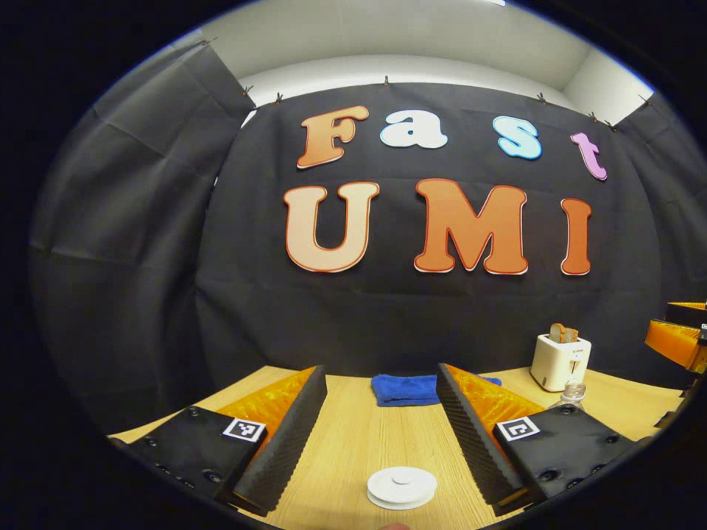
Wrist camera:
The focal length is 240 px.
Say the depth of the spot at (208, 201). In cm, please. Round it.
71 cm.

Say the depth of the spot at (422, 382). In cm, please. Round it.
57 cm.

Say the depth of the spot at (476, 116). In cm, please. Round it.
67 cm.

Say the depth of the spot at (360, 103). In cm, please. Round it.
78 cm.

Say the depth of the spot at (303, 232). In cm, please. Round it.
75 cm.

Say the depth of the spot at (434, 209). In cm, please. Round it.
67 cm.

